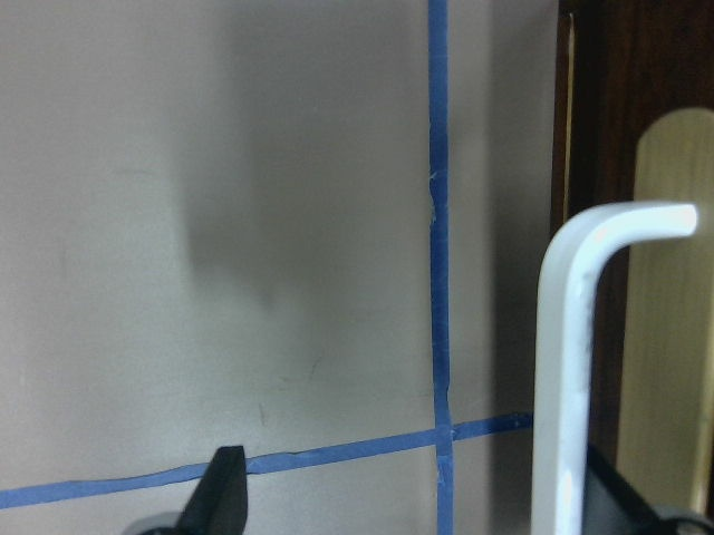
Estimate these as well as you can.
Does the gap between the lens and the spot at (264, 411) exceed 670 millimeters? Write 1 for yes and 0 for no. 0
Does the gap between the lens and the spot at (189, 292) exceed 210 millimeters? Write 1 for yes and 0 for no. 1
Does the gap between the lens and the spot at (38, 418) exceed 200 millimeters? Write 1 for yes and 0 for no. 1
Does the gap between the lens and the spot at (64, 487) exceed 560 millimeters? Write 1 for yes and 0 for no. 0
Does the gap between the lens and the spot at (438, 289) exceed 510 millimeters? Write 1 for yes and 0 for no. 0
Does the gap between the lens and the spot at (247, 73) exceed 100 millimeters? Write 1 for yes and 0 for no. 1
